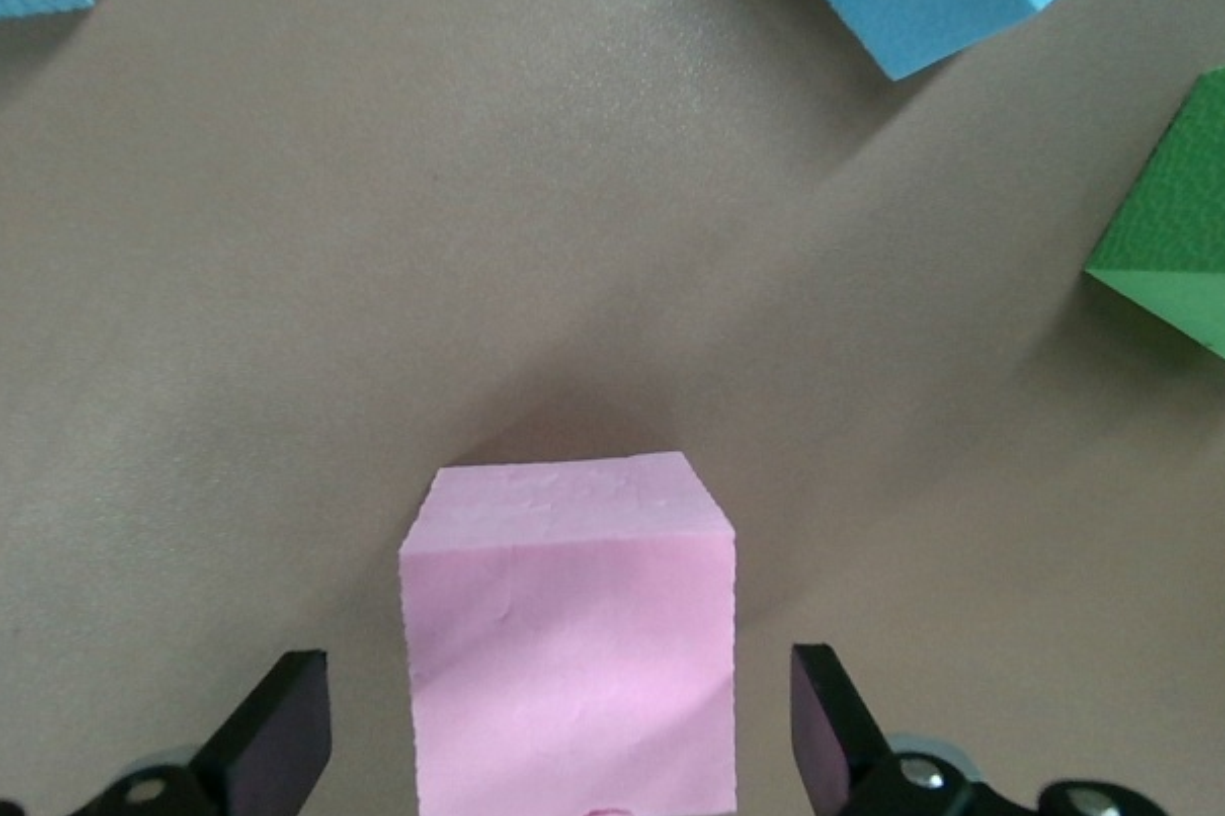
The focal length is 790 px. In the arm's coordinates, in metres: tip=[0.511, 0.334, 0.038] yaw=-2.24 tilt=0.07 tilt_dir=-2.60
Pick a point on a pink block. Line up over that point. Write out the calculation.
Pink block: pixel (569, 584)
Where the gripper would land: (560, 658)
Offset right in the picture: about 0.002 m
Offset up in the picture: about 0.023 m
Picture right, in the arm's axes = (cos(yaw), sin(yaw)) = (cos(-2.24), sin(-2.24)) = (-0.620, -0.784)
Picture up, in the arm's axes = (-sin(yaw), cos(yaw)) = (0.784, -0.620)
Move = offset right * picture right + offset up * picture up = 0.002 * (-0.620, -0.784) + 0.023 * (0.784, -0.620) = (0.017, -0.016) m
New position = tip + move = (0.511, 0.334) + (0.017, -0.016) = (0.528, 0.318) m
Length of the move = sqrt(0.017^2 + (-0.016)^2) = 0.023 m
Lined up already (within 0.02 m)? 0.023 >= 0.02, so no
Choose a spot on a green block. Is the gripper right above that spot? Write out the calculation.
Green block: pixel (1177, 250)
Where the gripper would land: (560, 658)
Offset right in the picture: about 0.147 m
Offset up in the picture: about 0.085 m
Picture right, in the arm's axes = (cos(yaw), sin(yaw)) = (cos(-2.24), sin(-2.24)) = (-0.620, -0.784)
Picture up, in the arm's axes = (-sin(yaw), cos(yaw)) = (0.784, -0.620)
Move = offset right * picture right + offset up * picture up = 0.147 * (-0.620, -0.784) + 0.085 * (0.784, -0.620) = (-0.024, -0.168) m
New position = tip + move = (0.511, 0.334) + (-0.024, -0.168) = (0.487, 0.166) m
Length of the move = sqrt((-0.024)^2 + (-0.168)^2) = 0.170 m
Lined up (within 0.02 m)? 0.170 >= 0.02, so no
